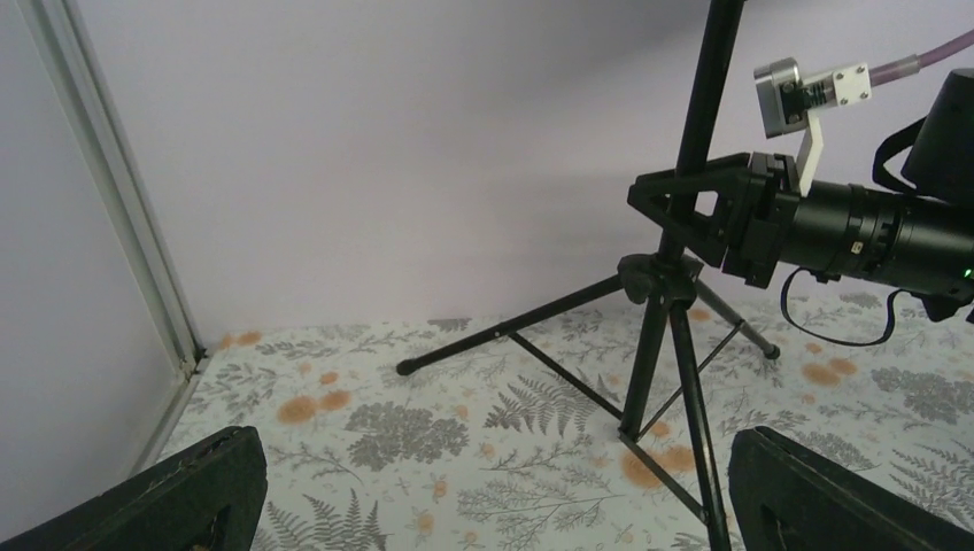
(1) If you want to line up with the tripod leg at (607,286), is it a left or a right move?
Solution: Right, that's it.
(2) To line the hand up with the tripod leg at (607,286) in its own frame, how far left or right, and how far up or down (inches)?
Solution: Move the gripper 3.6 inches right and 4.3 inches down.
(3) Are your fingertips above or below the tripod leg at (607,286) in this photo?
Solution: In the photo, the fingertips are below the tripod leg at (607,286).
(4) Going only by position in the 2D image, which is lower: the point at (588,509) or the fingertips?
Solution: The point at (588,509) is lower in the 2D image.
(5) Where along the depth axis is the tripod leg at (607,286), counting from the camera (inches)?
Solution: I'd say 16.1 inches.
